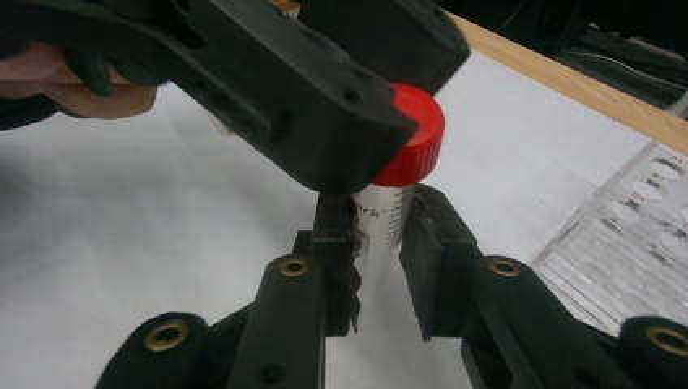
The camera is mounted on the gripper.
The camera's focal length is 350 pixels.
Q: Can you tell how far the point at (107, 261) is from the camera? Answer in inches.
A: 9.0 in
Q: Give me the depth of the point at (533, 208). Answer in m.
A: 0.267 m
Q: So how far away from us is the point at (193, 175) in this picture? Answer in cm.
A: 28.1 cm
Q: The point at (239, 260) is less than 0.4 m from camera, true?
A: yes
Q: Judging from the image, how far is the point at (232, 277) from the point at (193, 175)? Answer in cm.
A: 10.1 cm
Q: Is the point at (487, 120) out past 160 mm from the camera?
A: yes
